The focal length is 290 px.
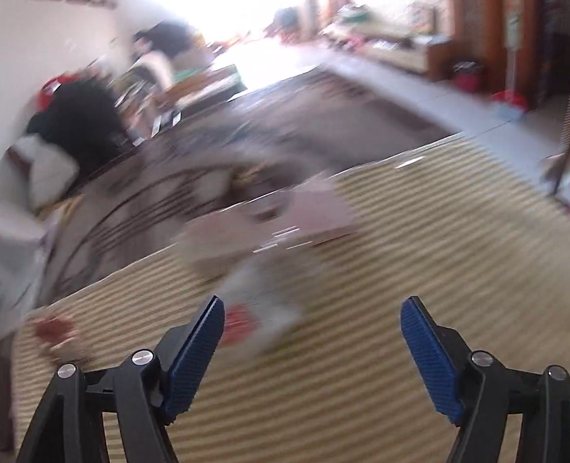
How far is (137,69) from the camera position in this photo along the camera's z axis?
5.047 feet

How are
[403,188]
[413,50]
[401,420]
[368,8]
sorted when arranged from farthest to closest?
1. [368,8]
2. [413,50]
3. [403,188]
4. [401,420]

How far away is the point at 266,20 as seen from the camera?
3.88m

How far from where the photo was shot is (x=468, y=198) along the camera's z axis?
0.27 m

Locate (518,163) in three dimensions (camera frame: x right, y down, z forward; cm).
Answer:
(132.9, -39.7, 123.2)

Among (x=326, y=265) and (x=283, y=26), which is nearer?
(x=326, y=265)

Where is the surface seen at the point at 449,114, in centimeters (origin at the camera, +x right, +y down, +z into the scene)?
(114.9, -83.9, 169.4)

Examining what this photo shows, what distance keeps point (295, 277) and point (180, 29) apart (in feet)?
11.78

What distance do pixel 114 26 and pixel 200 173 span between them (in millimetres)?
2704

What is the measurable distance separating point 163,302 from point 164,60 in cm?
290.8

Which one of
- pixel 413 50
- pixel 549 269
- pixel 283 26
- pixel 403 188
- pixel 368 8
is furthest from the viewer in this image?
pixel 283 26

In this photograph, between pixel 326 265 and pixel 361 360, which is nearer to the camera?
pixel 361 360

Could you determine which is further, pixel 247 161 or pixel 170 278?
pixel 247 161

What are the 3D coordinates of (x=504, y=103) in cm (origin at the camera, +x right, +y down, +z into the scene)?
(153.7, -91.9, 147.3)

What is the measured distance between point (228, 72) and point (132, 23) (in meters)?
2.01

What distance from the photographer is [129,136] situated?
84.8 centimetres

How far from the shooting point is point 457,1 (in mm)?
1494

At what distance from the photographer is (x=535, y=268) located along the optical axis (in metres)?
0.19

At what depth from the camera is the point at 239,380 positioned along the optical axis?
217 millimetres

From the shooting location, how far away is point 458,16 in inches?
62.62

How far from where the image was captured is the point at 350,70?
261.4 cm

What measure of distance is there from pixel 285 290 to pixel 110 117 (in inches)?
34.13

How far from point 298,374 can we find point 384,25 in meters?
3.44
